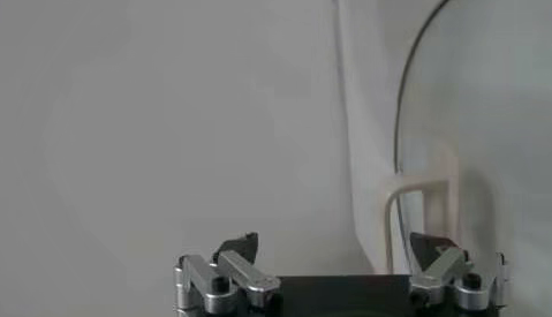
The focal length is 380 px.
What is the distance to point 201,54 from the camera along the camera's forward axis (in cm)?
52.9

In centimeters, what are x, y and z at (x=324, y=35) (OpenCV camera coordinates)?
(7.0, -17.6, 53.3)

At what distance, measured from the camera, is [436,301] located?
0.150 metres

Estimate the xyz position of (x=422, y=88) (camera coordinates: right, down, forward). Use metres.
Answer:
(0.113, -0.054, 0.280)

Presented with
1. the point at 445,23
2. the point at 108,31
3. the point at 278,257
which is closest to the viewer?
the point at 445,23

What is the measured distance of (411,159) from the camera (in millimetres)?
321

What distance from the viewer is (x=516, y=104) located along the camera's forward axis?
17.8 cm

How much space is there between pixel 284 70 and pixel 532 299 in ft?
1.398

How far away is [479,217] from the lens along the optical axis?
22.6 centimetres

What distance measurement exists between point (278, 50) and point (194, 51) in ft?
0.377

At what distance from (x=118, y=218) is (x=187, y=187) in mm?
111

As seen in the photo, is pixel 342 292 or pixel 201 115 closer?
pixel 342 292

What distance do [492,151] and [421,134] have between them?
0.302 feet

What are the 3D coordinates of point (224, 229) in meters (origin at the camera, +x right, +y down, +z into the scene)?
(-0.079, 0.111, 0.602)

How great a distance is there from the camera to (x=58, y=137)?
1.794 feet

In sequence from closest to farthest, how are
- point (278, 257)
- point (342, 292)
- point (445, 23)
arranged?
point (342, 292) < point (445, 23) < point (278, 257)

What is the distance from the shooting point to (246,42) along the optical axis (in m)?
0.528

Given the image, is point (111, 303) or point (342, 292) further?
point (111, 303)

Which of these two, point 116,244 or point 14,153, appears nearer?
point 14,153

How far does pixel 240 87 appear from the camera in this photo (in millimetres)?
544

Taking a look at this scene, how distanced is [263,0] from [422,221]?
364 millimetres

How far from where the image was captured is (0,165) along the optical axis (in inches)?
21.72

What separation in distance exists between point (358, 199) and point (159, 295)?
0.352 m
